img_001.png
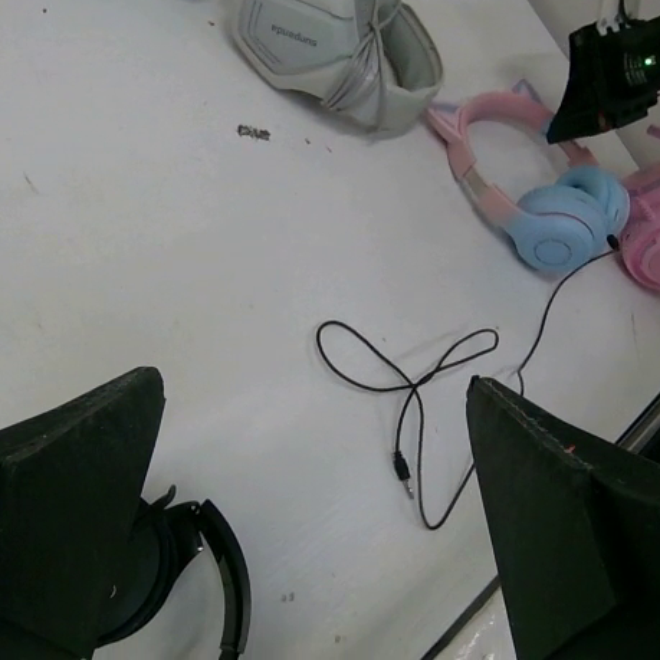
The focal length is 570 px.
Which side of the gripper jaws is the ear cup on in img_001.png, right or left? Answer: right
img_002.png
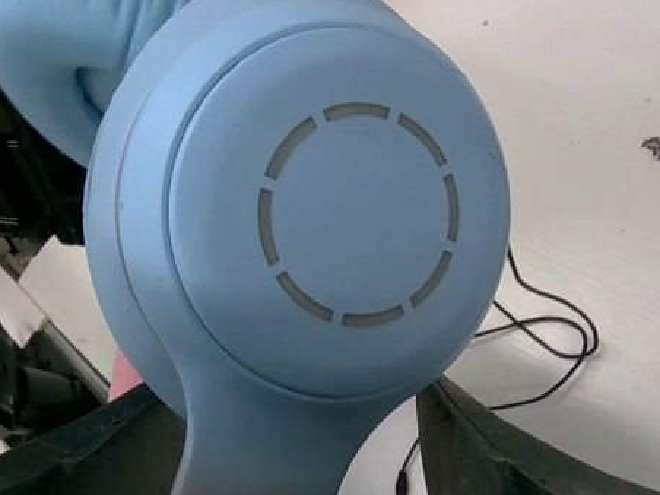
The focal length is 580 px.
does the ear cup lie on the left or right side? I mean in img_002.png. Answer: left
